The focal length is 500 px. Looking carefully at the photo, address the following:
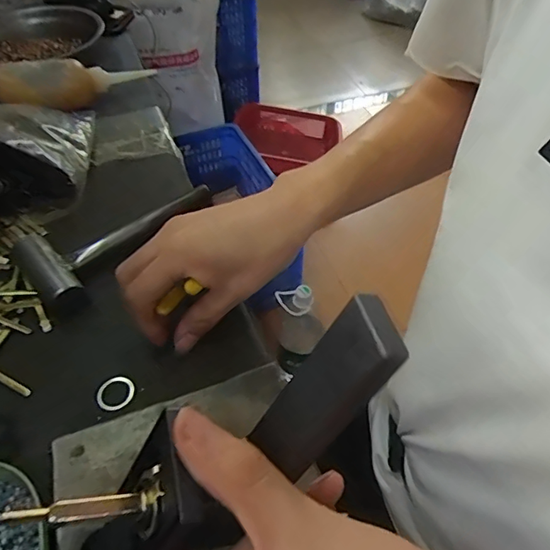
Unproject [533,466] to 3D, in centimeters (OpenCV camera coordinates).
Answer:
(13.7, 10.1, 26.2)

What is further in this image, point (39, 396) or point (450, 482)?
point (39, 396)

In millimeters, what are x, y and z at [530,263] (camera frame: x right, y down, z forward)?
(124, -5, 236)

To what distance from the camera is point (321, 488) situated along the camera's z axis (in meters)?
0.23

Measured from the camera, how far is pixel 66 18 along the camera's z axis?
26.58 inches

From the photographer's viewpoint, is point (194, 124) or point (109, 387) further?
point (194, 124)

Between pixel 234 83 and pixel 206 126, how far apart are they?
319 mm

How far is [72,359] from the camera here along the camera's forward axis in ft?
1.31

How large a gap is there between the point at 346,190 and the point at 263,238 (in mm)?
77

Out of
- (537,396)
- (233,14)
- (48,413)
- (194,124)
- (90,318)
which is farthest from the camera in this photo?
(233,14)

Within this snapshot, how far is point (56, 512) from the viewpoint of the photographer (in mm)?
206

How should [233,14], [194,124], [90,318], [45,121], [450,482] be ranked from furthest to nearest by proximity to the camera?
1. [233,14]
2. [194,124]
3. [45,121]
4. [90,318]
5. [450,482]

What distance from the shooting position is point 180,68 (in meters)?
1.25

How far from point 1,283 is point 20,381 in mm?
94

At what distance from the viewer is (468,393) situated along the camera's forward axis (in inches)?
11.52

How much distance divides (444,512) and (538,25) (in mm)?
305

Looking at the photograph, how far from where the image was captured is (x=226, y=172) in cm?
144.4

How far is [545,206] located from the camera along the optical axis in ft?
0.74

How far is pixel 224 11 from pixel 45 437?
1.45 metres

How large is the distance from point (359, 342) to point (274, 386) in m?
0.19

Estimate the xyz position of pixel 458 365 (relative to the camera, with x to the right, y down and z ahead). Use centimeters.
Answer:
(10.9, 5.4, 29.4)

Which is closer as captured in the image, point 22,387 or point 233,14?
point 22,387

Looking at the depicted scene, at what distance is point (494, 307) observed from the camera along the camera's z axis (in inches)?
10.34
